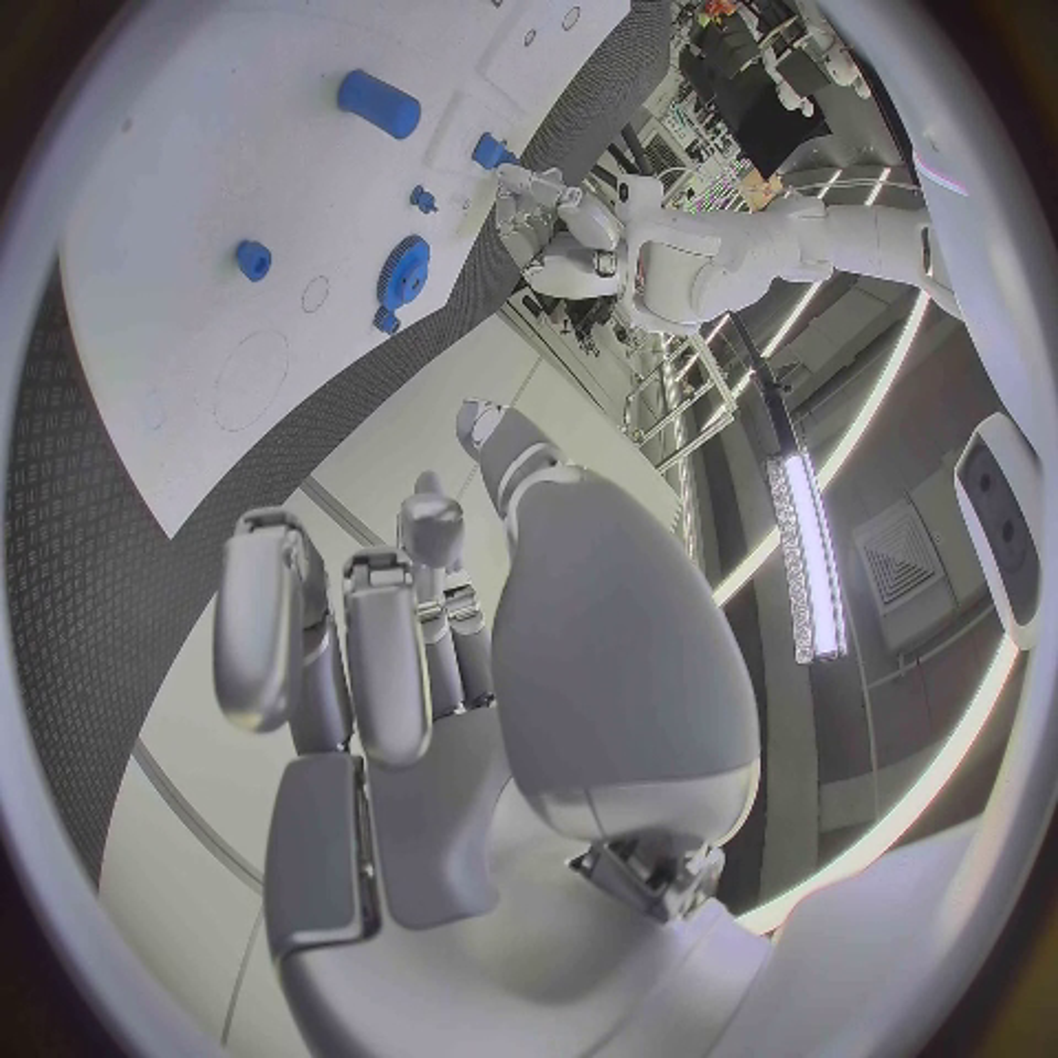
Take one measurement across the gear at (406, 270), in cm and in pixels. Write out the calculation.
Actual size ≈ 8.1 cm
Endpoints: (378, 327), (422, 238)
Size in pixels = √((422 - 378)² + (327 - 238)²) = 99 px
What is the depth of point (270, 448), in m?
0.21
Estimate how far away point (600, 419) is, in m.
1.32
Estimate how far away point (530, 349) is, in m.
1.38
